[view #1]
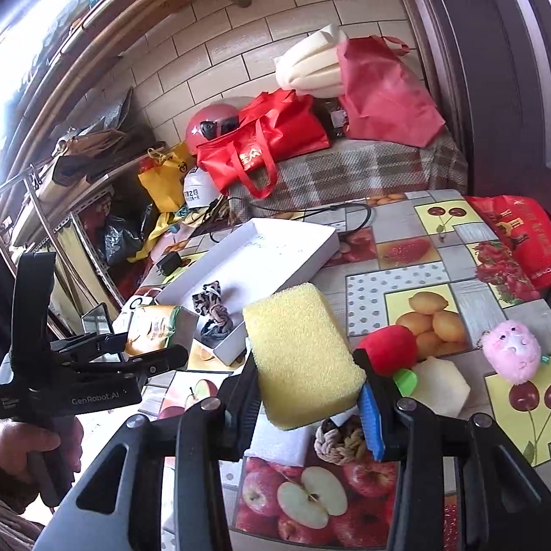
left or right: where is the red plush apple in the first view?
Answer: Right
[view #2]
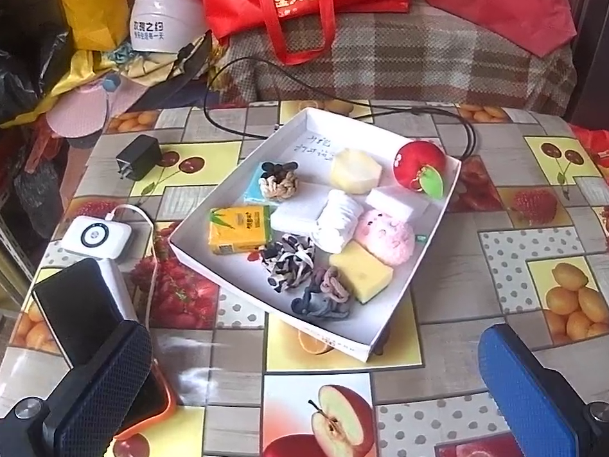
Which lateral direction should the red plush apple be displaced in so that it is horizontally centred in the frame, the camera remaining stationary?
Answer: Left
